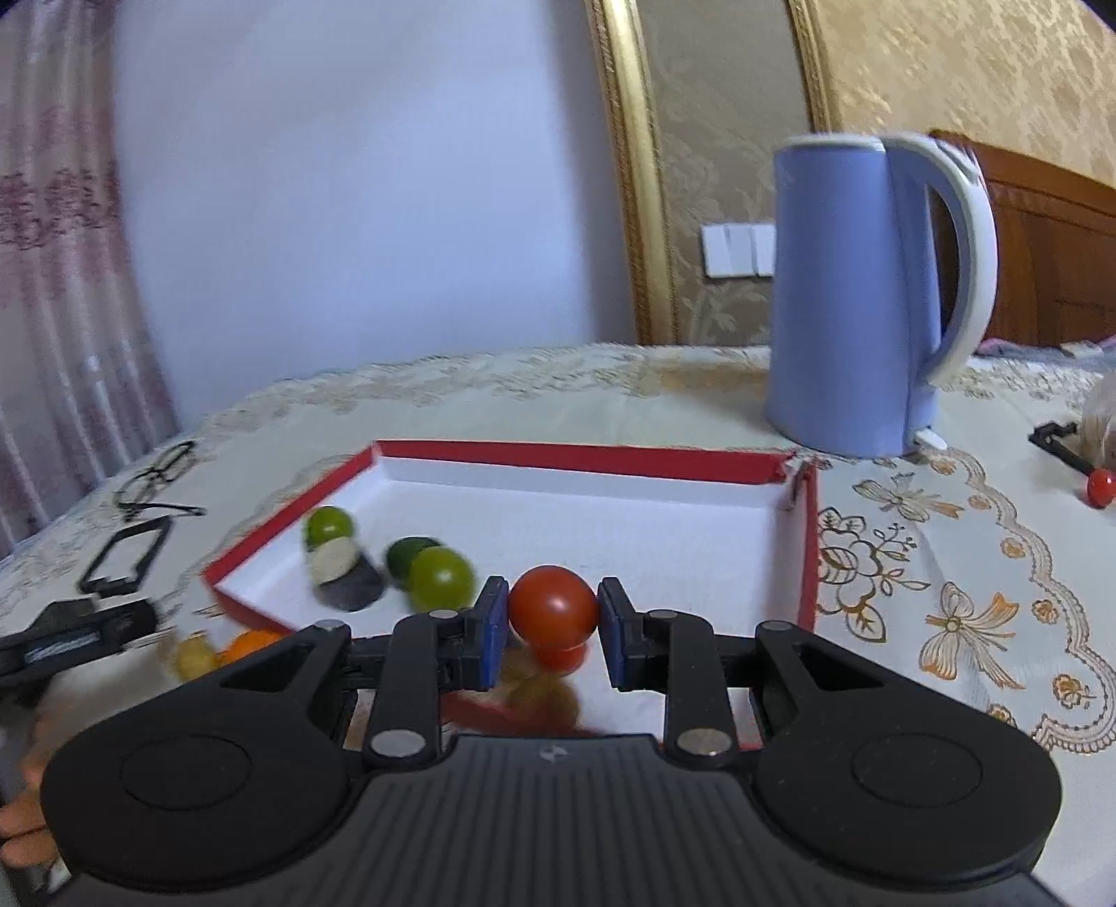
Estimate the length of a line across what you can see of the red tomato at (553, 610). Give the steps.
True span ~ 2.1 cm
Endpoints: (553, 566), (553, 649)
Apparent span = 649 - 566 = 83 px
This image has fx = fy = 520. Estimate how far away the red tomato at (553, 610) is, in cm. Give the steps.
Depth = focal length * true span / apparent span = 520 * 2.1 / 83 = 13.2 cm
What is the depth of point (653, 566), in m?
0.271
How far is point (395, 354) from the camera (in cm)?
104.9
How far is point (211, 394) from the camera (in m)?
1.138
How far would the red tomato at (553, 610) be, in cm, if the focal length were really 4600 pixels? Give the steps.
Depth = focal length * true span / apparent span = 4600 * 2.1 / 83 = 116.4 cm
